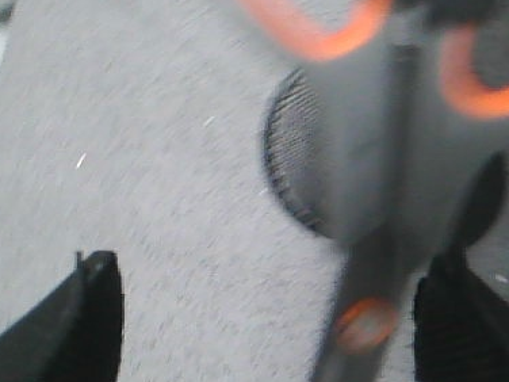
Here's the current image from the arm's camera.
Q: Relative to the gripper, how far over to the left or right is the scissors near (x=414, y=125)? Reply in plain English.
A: Close to 28 mm right.
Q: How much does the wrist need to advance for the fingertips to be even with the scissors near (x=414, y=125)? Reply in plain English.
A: The scissors near (x=414, y=125) is 21 mm ahead.
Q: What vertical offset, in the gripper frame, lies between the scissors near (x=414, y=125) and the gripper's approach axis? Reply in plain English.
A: Around 25 mm up, I think.
